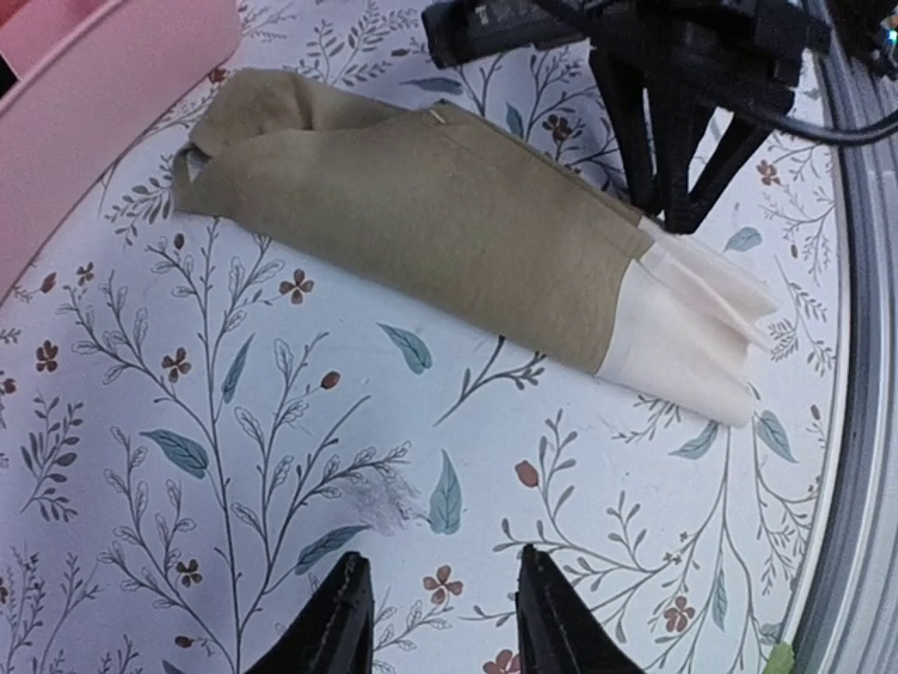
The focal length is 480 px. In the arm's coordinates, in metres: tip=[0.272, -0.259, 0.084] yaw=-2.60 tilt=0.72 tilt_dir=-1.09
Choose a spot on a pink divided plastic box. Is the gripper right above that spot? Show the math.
Pink divided plastic box: at (101, 66)
Spot straight below the gripper: (435, 524)
Error right in the image ≈ -0.151 m
Error up in the image ≈ 0.177 m
Image right, in the arm's axes = (cos(yaw), sin(yaw)) = (cos(-2.60), sin(-2.60)) = (-0.857, -0.516)
Image up, in the arm's axes = (-sin(yaw), cos(yaw)) = (0.516, -0.857)
Move = error right × image right + error up × image up = -0.151 × (-0.857, -0.516) + 0.177 × (0.516, -0.857) = (0.221, -0.074) m
Target = tip + move = (0.272, -0.259) + (0.221, -0.074) = (0.493, -0.333) m
Length of the move = √(0.221² + (-0.074)²) = 0.233 m
Lined up (within 0.02 m)? 0.233 ≥ 0.02, so no
